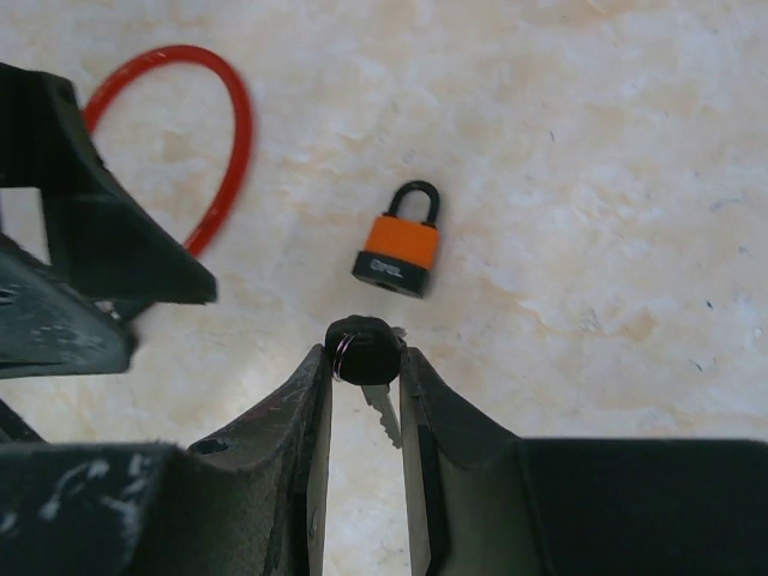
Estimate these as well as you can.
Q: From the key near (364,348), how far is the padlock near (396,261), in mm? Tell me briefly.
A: Measured in 3D, the distance from the key near (364,348) to the padlock near (396,261) is 139 millimetres.
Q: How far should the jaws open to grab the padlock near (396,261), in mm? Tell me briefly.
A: The padlock near (396,261) is roughly 42 millimetres across.
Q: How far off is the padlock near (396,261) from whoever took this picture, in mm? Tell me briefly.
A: Seen from the camera, the padlock near (396,261) lies at a depth of 279 millimetres.
